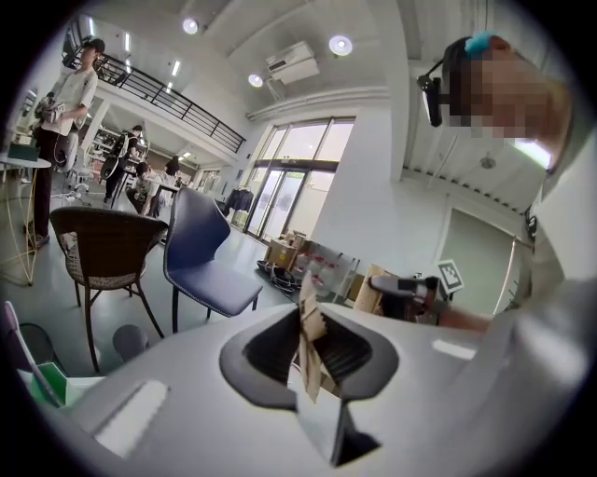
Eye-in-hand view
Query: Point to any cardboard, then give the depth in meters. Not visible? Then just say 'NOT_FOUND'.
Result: (311, 334), 0.09 m
